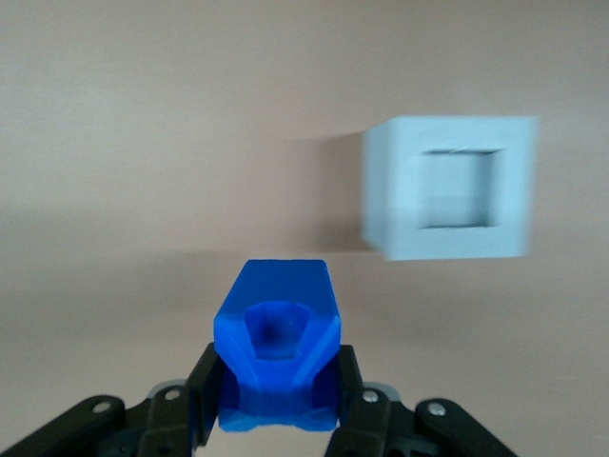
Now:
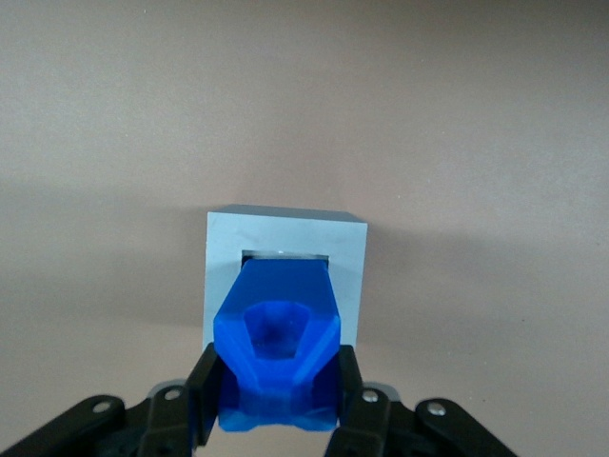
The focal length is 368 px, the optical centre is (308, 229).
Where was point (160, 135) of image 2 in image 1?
[299, 68]
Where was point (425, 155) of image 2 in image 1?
[540, 71]
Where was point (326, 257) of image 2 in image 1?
[499, 151]
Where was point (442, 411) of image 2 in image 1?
on the gripper
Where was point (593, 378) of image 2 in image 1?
out of view
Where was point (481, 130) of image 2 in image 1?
[591, 42]
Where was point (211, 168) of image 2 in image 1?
[348, 97]
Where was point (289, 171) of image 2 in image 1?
[419, 95]
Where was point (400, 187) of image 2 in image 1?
[518, 102]
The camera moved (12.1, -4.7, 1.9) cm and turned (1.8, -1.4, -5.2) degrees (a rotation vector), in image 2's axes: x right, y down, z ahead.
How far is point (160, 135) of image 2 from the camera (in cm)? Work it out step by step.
Match in image 1: (299, 68)
Lens distortion: small
Corrected for the turn = (299, 68) rotated by (-1.8, 1.4, 5.2) degrees = (322, 82)
Parallax in x = 322 - 160 = 162 px
Pixels from centre = 322 - 308 = 14 px
Depth = (focal length · move right - pixels from centre · move ahead) / parallax = (368 · 12.1 - 14 · 1.9) / 162 = (4452.8 - 26.6) / 162 = 4426.2 / 162 = 27.3 cm
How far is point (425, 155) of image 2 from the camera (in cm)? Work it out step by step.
Match in image 1: (540, 71)
Lens distortion: small
Corrected for the turn = (540, 71) rotated by (-1.8, 1.4, 5.2) degrees = (563, 104)
Parallax in x = 563 - 425 = 138 px
Pixels from centre = 563 - 308 = 255 px
Depth = (focal length · move right - pixels from centre · move ahead) / parallax = (368 · 12.1 - 255 · 1.9) / 138 = (4452.8 - 484.5) / 138 = 3968.3 / 138 = 28.8 cm
